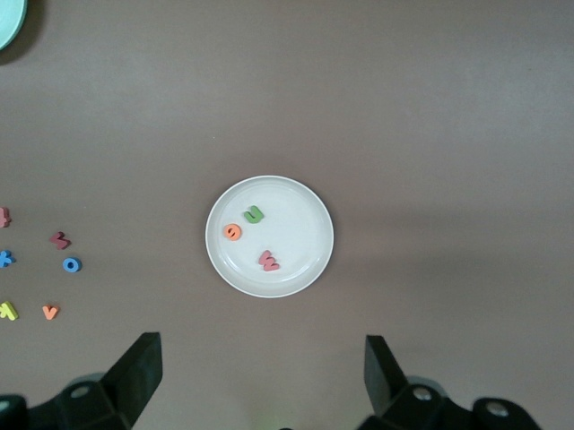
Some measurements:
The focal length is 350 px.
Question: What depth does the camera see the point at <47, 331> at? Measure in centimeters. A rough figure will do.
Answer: 60 cm

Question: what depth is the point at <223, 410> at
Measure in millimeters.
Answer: 641 mm

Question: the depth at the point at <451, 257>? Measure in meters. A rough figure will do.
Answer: 0.57 m

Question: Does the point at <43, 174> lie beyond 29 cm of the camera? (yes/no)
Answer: yes

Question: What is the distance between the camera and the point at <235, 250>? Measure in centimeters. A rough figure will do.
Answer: 56 cm

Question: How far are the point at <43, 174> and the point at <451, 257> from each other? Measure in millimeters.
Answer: 671 mm

